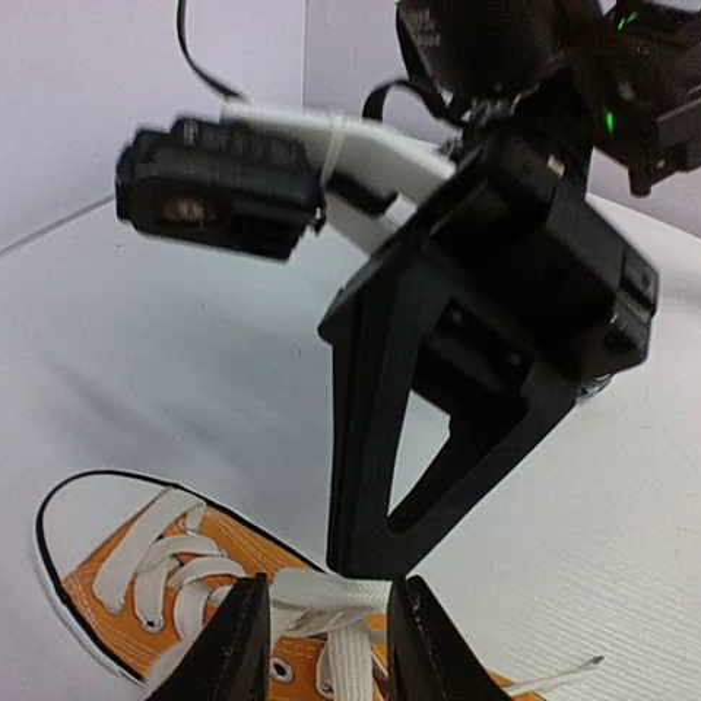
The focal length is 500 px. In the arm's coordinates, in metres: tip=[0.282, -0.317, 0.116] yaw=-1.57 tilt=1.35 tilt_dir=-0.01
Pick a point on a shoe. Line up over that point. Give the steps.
Shoe: pixel (140, 558)
Going straight down, the gripper lands at: (329, 658)
Error right in the picture ≈ -0.067 m
Error up in the picture ≈ 0.033 m
Picture right, in the arm's axes = (cos(yaw), sin(yaw)) = (cos(-1.57), sin(-1.57)) = (0.001, -1.000)
Picture up, in the arm's axes = (-sin(yaw), cos(yaw)) = (1.000, 0.001)
Move = error right × picture right + error up × picture up = -0.067 × (0.001, -1.000) + 0.033 × (1.000, 0.001) = (0.033, 0.067) m
New position = tip + move = (0.282, -0.317) + (0.033, 0.067) = (0.315, -0.250) m
Distance to move = √(0.033² + 0.067²) = 0.075 m
Lined up to begin with (within 0.02 m)? 0.075 ≥ 0.02, so no
